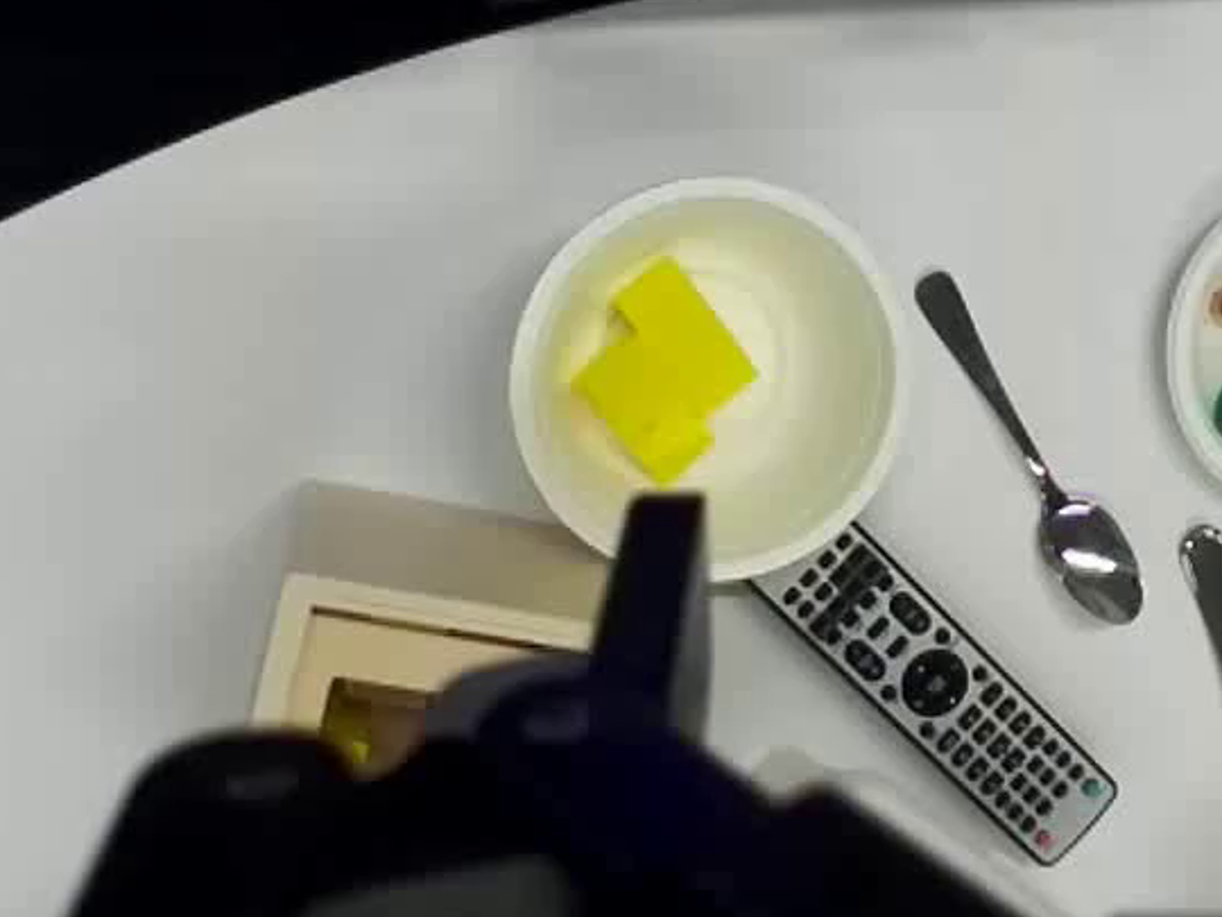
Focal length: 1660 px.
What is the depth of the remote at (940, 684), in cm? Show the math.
Real span ≈ 4.9 cm
Edge pixels: (898, 727), (980, 645)
Span in pixels = √((980 − 898)² + (727 − 645)²) = 116 px
Distance = focal length × real span / span in pixels = 1660 × 4.9 / 116 = 70.1 cm
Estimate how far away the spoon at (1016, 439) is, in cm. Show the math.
Real span ≈ 17.9 cm
Edge pixels: (917, 283), (1131, 619)
Span in pixels = √((1131 − 917)² + (619 − 283)²) = 398 px
Distance = focal length × real span / span in pixels = 1660 × 17.9 / 398 = 74.7 cm
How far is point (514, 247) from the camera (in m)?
0.656
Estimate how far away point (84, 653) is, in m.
0.633
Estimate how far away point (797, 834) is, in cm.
9.5
